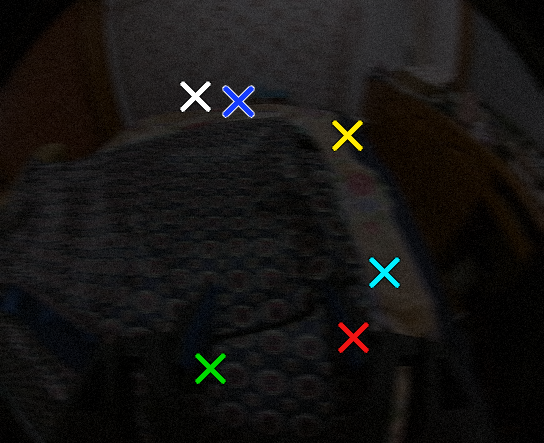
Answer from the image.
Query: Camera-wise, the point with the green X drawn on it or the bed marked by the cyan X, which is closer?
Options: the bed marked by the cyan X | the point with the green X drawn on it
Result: the point with the green X drawn on it
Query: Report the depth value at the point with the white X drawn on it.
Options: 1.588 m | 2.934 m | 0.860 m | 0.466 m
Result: 1.588 m
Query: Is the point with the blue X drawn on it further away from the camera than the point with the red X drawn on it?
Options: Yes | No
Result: Yes
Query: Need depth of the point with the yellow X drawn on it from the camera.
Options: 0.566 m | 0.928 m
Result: 0.928 m
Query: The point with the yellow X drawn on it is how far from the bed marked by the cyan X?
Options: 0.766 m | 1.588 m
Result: 0.766 m
